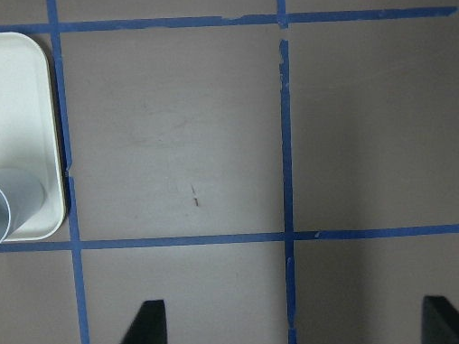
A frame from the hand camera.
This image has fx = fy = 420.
In this picture, the cup is left of the gripper or right? Answer: Left
